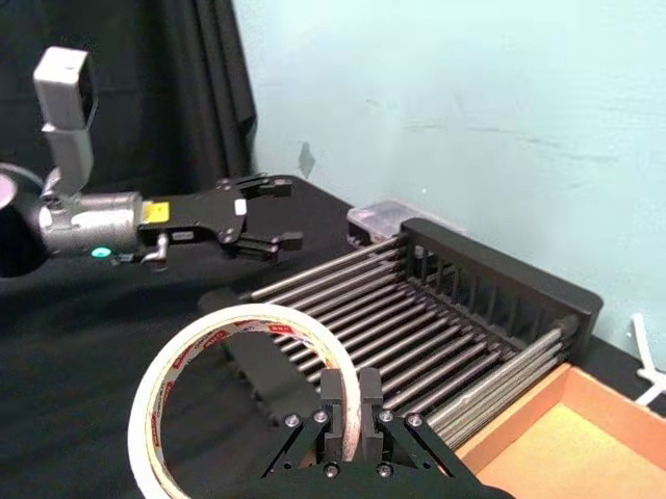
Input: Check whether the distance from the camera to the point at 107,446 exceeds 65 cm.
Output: no
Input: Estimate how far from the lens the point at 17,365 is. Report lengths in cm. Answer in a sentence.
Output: The camera is separated from the point at 17,365 by 41.9 cm.
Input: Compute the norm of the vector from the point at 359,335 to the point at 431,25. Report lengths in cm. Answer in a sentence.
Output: Measured point to point, the point at 359,335 and the point at 431,25 are 37.5 cm apart.
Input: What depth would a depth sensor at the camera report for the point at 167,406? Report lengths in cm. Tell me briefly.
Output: The depth of the point at 167,406 is 36.0 cm.
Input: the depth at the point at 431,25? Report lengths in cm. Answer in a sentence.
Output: The distance between the camera and the point at 431,25 comes out to 48.7 cm.
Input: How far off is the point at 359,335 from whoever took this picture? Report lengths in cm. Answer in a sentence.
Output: The z-distance from the camera to the point at 359,335 is 42.6 cm.
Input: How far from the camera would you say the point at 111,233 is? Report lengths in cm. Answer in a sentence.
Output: The range from the camera to the point at 111,233 is 36.8 cm.
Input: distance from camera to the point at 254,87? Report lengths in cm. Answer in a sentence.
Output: Seen from the camera, the point at 254,87 lies at a depth of 98.0 cm.
